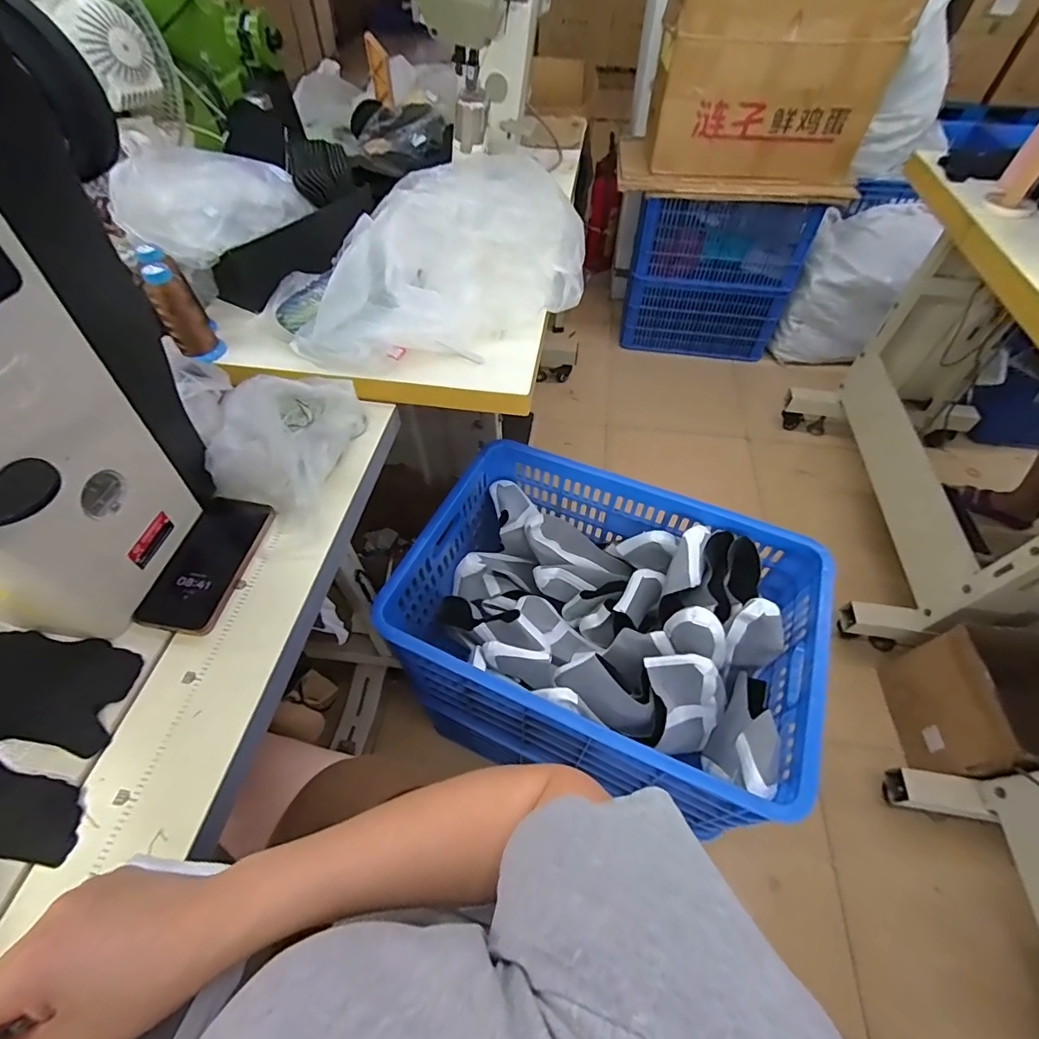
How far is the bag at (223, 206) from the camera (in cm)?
70.6
